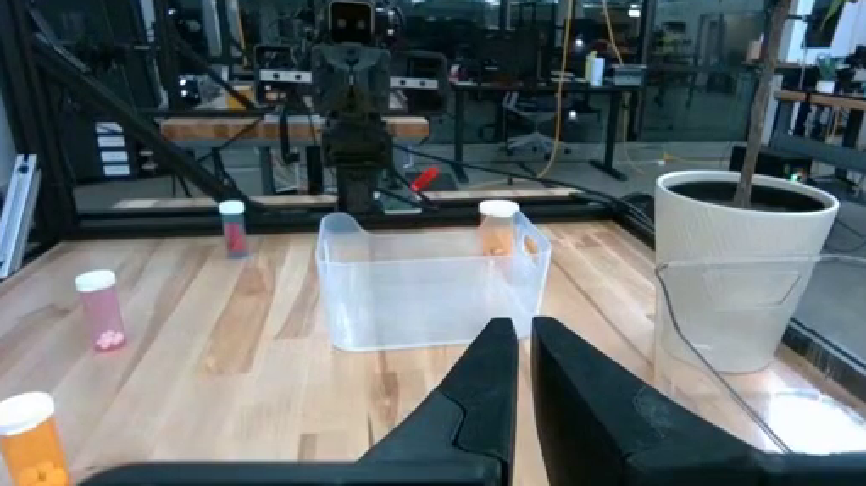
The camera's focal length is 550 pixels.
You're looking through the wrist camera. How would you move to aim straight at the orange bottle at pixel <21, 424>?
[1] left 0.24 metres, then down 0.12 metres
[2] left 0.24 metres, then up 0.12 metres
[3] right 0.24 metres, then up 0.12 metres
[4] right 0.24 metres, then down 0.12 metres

[1] left 0.24 metres, then down 0.12 metres

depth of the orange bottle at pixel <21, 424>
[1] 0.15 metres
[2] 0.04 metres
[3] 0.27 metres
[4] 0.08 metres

[3] 0.27 metres

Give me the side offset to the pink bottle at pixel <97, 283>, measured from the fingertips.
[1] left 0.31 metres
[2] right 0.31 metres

[1] left 0.31 metres

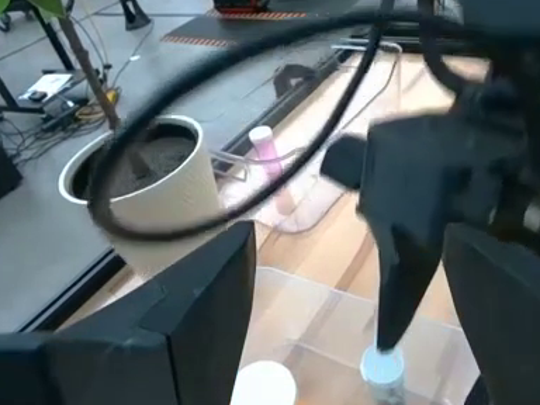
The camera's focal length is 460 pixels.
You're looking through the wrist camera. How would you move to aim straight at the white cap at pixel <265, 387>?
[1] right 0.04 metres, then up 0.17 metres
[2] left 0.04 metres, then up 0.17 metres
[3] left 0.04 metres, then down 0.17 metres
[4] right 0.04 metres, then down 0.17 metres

[3] left 0.04 metres, then down 0.17 metres

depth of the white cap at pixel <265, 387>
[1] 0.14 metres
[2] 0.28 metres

[2] 0.28 metres

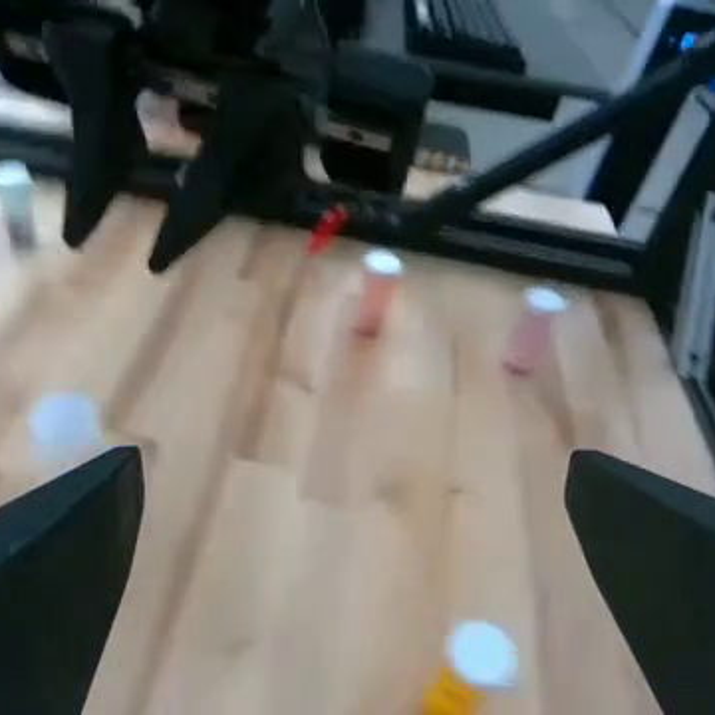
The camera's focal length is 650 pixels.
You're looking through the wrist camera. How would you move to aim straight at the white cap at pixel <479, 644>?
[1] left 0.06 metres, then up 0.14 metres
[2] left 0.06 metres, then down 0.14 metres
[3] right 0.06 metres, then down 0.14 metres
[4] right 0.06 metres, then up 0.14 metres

[3] right 0.06 metres, then down 0.14 metres

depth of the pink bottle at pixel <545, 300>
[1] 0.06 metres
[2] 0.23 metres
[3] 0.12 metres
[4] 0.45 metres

[4] 0.45 metres

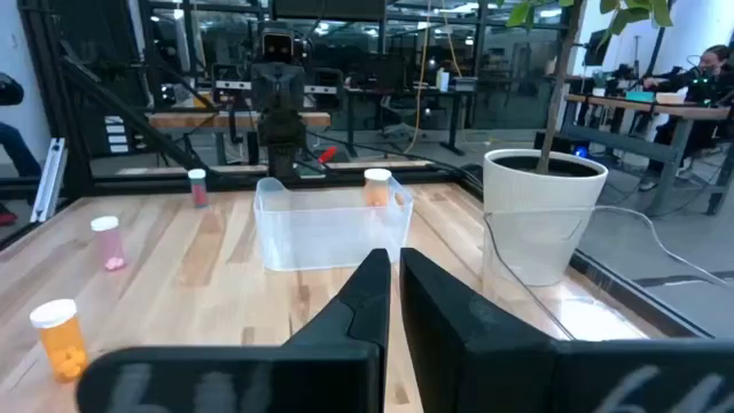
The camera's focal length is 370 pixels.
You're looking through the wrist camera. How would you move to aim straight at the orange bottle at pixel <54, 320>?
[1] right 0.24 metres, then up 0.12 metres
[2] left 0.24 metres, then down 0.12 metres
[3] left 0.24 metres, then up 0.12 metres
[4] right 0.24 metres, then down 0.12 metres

[2] left 0.24 metres, then down 0.12 metres

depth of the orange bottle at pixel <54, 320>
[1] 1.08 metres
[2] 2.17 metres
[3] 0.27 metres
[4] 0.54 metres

[3] 0.27 metres

